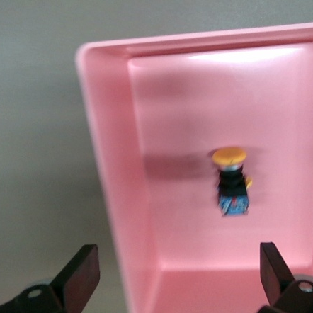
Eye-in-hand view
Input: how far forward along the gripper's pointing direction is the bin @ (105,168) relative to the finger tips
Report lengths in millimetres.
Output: 97 mm
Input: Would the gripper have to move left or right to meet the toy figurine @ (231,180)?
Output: Right
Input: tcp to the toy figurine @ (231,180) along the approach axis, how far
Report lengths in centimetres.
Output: 16.5 cm
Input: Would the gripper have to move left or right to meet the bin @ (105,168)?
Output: Left
